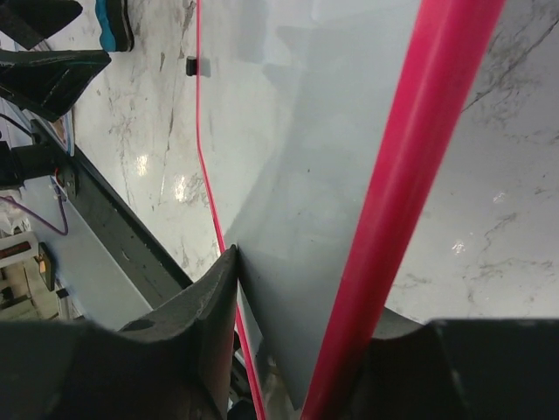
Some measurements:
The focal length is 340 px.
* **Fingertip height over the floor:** 4.8 inches
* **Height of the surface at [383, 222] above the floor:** 6.7 inches
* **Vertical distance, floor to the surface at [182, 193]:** 0.0 inches
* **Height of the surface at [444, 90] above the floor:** 6.6 inches
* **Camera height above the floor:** 8.7 inches
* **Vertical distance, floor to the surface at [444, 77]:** 6.6 inches
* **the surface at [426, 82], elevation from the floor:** 6.6 inches
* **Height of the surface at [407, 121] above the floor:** 6.6 inches
